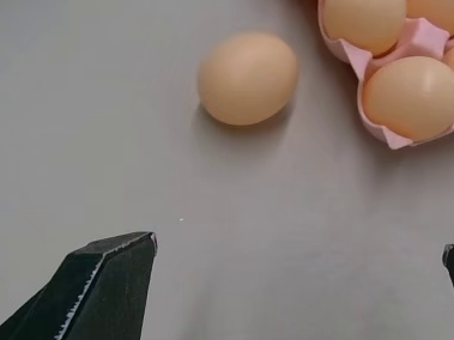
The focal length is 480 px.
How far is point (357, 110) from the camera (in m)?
0.239
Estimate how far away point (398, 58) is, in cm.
22.5
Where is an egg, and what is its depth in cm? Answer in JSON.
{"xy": [248, 74], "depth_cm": 19.4}
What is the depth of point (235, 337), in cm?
18.2
